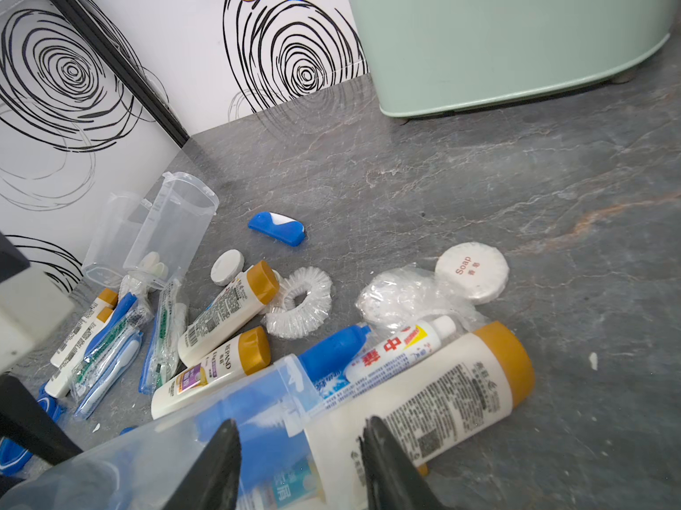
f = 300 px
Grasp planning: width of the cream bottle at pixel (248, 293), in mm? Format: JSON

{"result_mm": 39}

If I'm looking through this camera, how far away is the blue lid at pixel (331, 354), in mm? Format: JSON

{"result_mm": 190}

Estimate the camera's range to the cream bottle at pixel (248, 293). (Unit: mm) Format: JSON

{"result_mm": 274}

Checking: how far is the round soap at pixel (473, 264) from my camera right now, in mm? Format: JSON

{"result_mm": 207}

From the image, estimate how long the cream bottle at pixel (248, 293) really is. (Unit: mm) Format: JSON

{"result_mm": 122}

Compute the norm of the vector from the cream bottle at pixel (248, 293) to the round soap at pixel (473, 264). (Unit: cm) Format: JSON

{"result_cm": 18.3}

